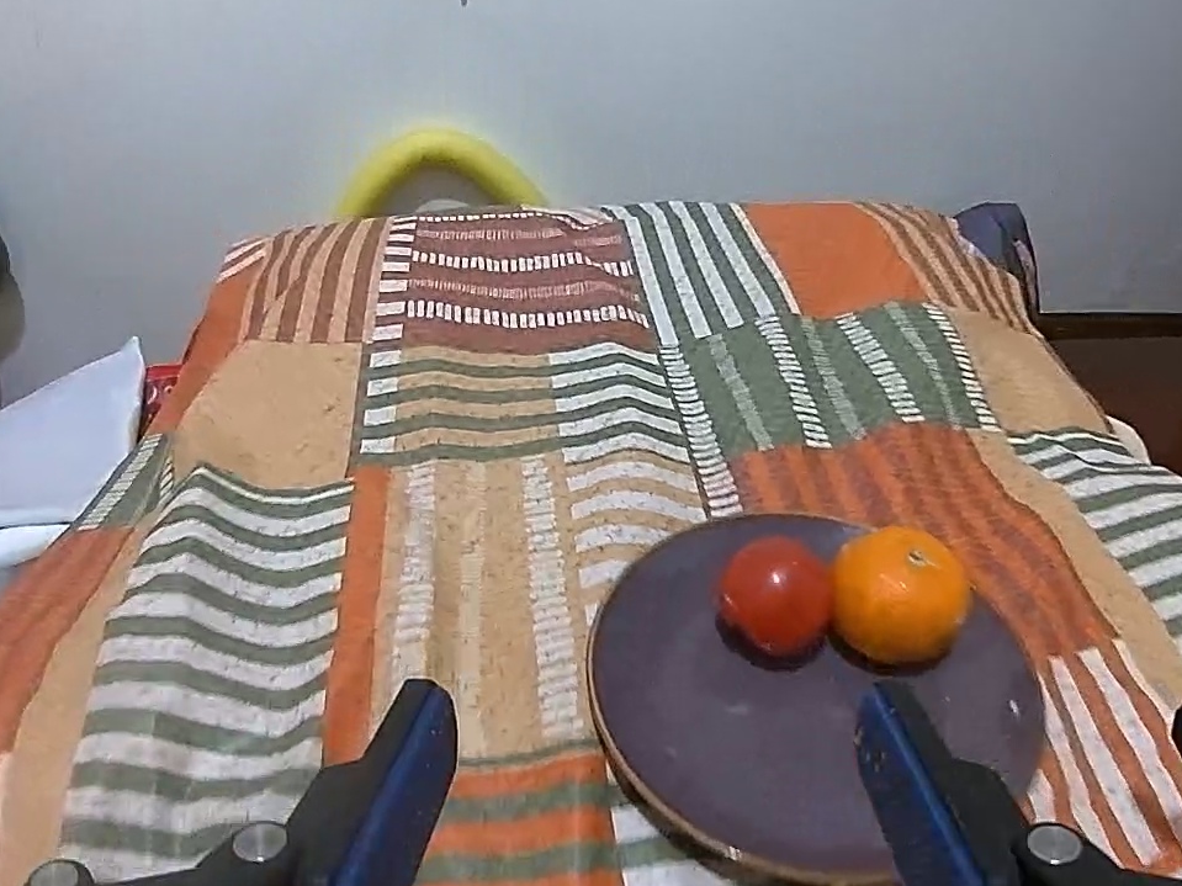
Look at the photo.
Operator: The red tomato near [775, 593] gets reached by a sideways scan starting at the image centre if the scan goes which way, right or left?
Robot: right
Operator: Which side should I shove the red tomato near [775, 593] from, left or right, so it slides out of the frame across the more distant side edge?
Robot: right
